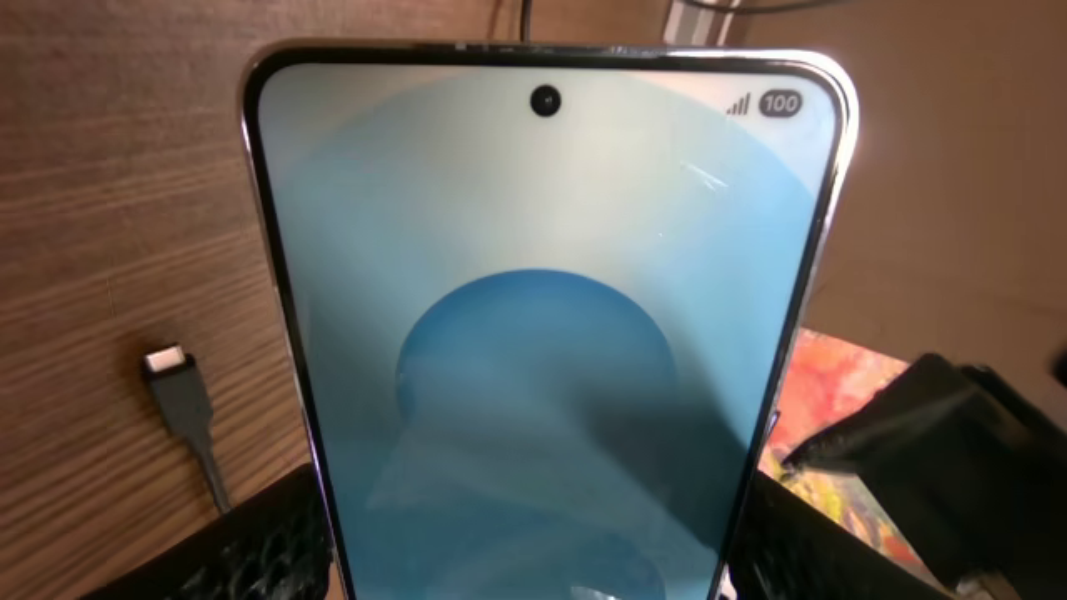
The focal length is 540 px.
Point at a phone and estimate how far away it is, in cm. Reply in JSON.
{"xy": [546, 207], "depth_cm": 6.6}
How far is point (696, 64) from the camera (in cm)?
6.1
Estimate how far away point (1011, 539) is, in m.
0.20
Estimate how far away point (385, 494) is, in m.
0.08
